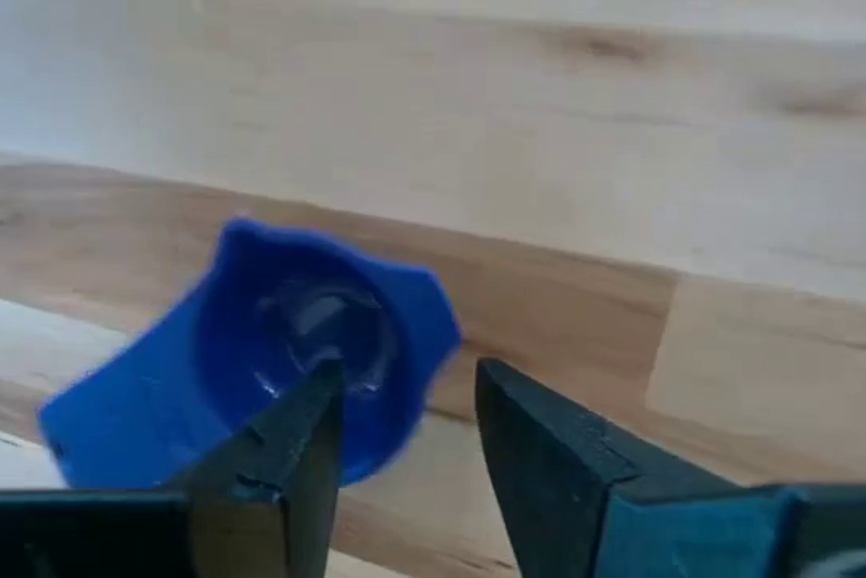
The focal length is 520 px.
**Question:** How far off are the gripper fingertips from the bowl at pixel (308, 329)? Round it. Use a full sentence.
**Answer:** From the end effector fingertips to the bowl at pixel (308, 329) it is 0.03 m.

